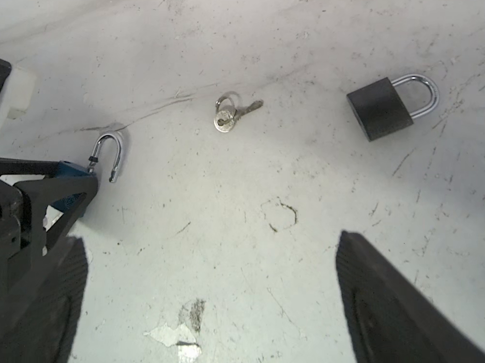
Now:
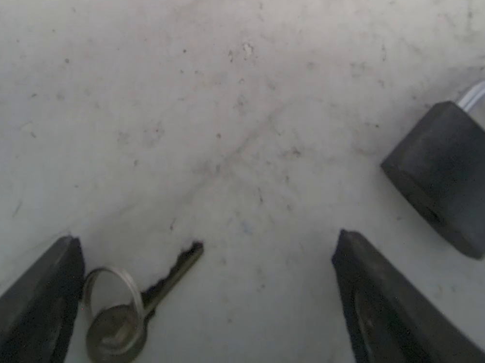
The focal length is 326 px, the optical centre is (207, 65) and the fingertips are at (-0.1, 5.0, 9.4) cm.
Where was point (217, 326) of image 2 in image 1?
[259, 132]
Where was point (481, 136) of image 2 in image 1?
[392, 94]
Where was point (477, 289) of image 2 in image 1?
[372, 159]
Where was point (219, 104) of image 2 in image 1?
[285, 54]
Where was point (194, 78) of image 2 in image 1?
[278, 41]
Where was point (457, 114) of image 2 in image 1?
[387, 84]
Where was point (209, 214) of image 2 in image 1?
[268, 94]
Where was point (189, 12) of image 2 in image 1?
[284, 12]
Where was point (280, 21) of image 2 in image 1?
[325, 25]
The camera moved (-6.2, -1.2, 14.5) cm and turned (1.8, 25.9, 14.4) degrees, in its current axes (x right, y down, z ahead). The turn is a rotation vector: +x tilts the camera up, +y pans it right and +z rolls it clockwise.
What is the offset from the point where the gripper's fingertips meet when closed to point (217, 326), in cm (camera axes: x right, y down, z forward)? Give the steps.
In image 1: (259, 132)
Lens distortion: small
Without the rotation = (259, 132) rotated by (-1.8, -25.9, -14.4) degrees = (127, 148)
Shift in y = 148 - 326 = -178 px
Pixels from centre = 148 - 65 = 83 px
Depth = (focal length × move down - pixels from centre × move ahead) / shift = (326 × (-1.2) - 83 × 14.5) / (-178) = (-391.2 - 1203.5) / (-178) = -1594.7 / (-178) = 9.0 cm
Right of the camera ≈ 0.3 cm
Down from the camera ≈ 6.8 cm
From the fingertips = (right, down, depth) - fingertips = (0.3, 6.8, 9.0) - (-0.1, 5.0, 9.4) = (0.4, 1.8, -0.4) cm
Between the fingers? maybe
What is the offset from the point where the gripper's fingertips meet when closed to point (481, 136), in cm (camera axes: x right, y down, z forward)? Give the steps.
In image 1: (392, 94)
Lens distortion: small
Without the rotation = (392, 94) rotated by (-1.8, -25.9, -14.4) degrees = (232, 76)
Shift in x = 232 - 481 = -249 px
Pixels from centre = 232 - 207 = 25 px
Depth = (focal length × move right - pixels from centre × move ahead) / shift = (326 × (-6.2) - 25 × 14.5) / (-249) = (-2021.2 - 362.5) / (-249) = -2383.7 / (-249) = 9.6 cm
Right of the camera = (x - centre x) × depth / focal length = (481 - 207) × 9.6 / 326 = 8.1 cm
Down from the camera = (y - centre y) × depth / focal length = (136 - 65) × 9.6 / 326 = 2.1 cm
From the fingertips = (right, down, depth) - fingertips = (8.1, 2.1, 9.6) - (-0.1, 5.0, 9.4) = (8.2, -2.9, 0.2) cm
Between the fingers? no
